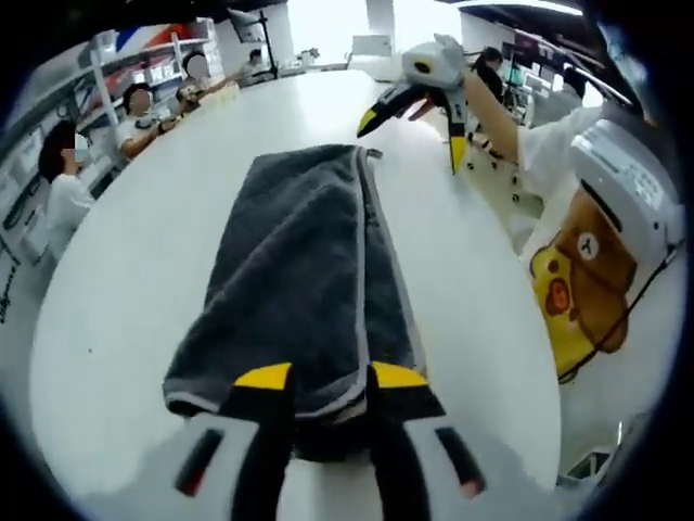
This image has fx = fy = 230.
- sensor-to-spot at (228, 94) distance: 0.929 m
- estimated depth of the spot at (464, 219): 0.258 m
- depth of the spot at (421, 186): 0.301 m
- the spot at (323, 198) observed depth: 0.235 m
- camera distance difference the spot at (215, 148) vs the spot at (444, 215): 0.205 m
